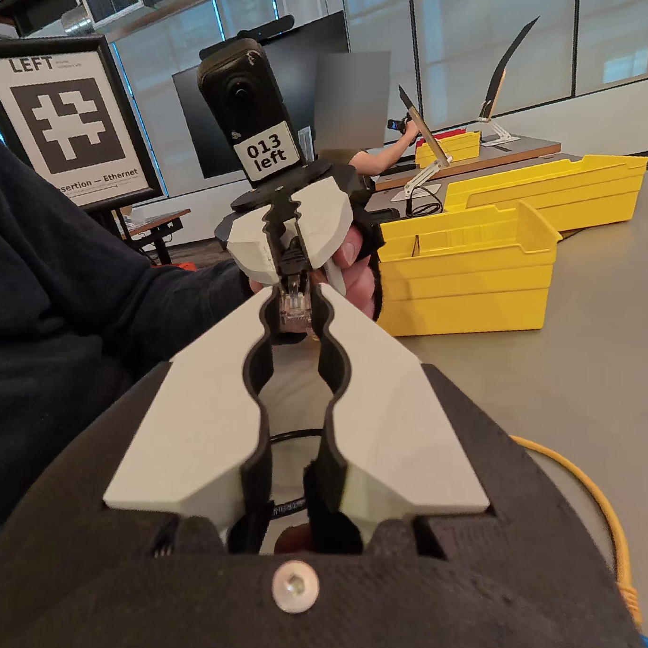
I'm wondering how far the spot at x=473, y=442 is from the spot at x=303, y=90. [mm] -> 3913 mm.
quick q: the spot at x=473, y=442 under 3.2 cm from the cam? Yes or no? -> No.
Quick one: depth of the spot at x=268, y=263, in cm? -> 16.0 cm.
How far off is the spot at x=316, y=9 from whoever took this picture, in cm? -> 405.0 cm.
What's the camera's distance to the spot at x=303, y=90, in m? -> 3.381 m.
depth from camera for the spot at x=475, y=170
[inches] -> 67.5 in.
